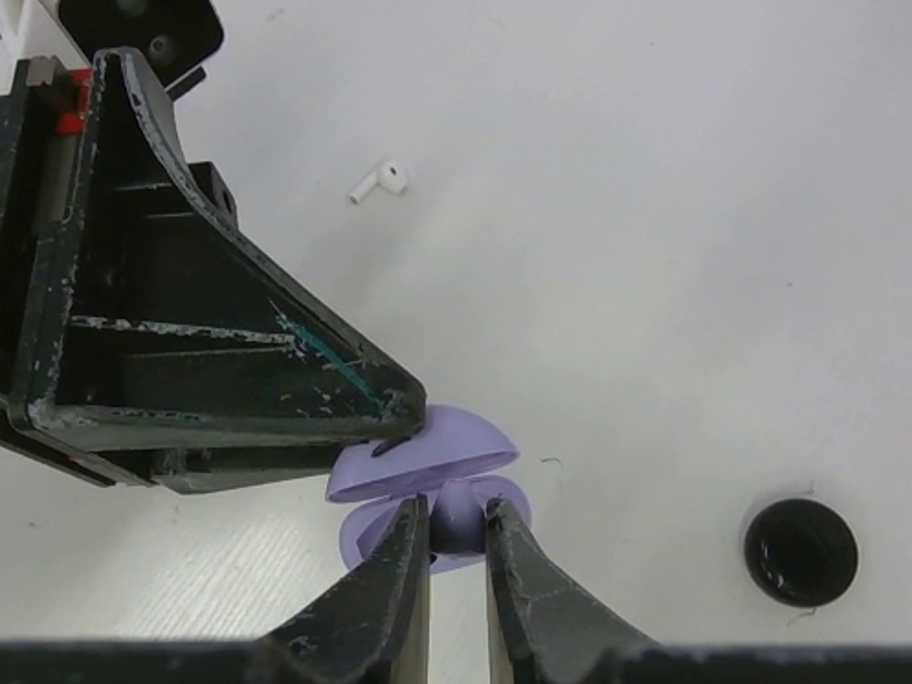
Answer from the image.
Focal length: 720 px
A pointer held at the black disc seen at <797, 547> should indicate the white earbud seen at <389, 176>. Which way in the image does it aim horizontally, left or right?
Answer:
Left
Swinging the camera left or right: which one points it more at the black disc seen at <797, 547>?
Answer:
Right
In standard image coordinates, where y grows downward, which of the white earbud seen at <389, 176> or the black disc seen at <797, 547> has the smaller y value?
Answer:
The white earbud
